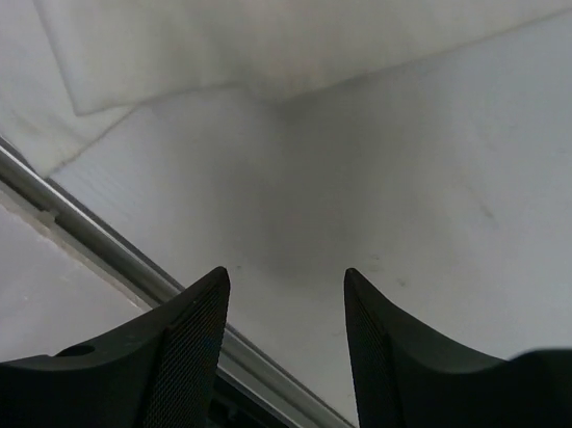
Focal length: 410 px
The metal rail @ (x=95, y=225): less than 10 centimetres from camera?
no

How much distance separates the camera from the surface at (x=471, y=106)? Spell it out.
thirteen centimetres

Could you estimate how far the surface at (x=412, y=203) is from the camera? Spell it out.
sixteen centimetres

Depth ordering question: the surface at (x=330, y=415) in front of the surface at (x=478, y=312) relative to the camera?
no

Looking at this photo, what's the depth of the surface at (x=255, y=134)? Spell it out.
sixteen centimetres

If I'm looking through this camera, how far away is the surface at (x=76, y=255)? Spell it out.
twenty-two centimetres

Estimate the distance between the camera and the surface at (x=18, y=1). Spell it out.
fifteen centimetres

